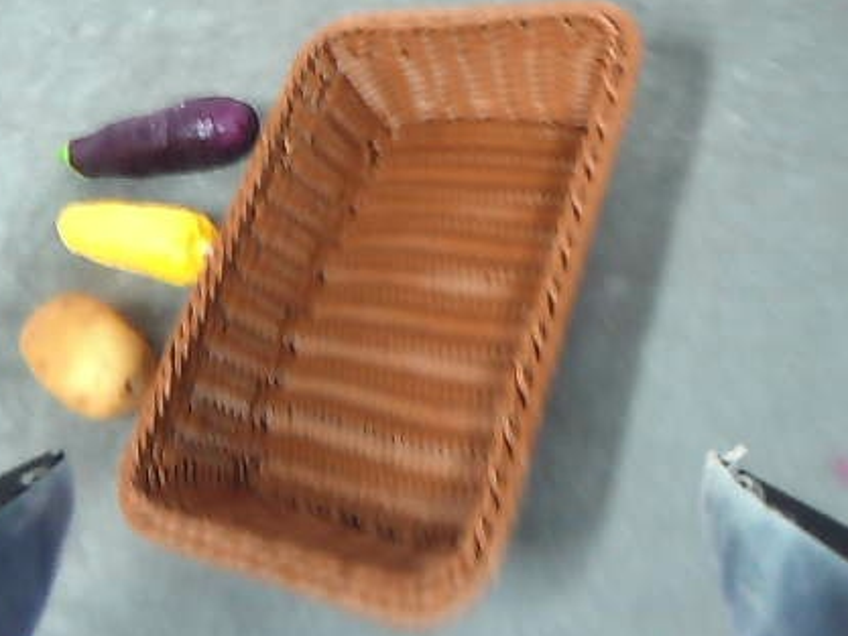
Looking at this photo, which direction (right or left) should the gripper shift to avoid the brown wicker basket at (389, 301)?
Right.

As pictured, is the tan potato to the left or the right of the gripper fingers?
Left.

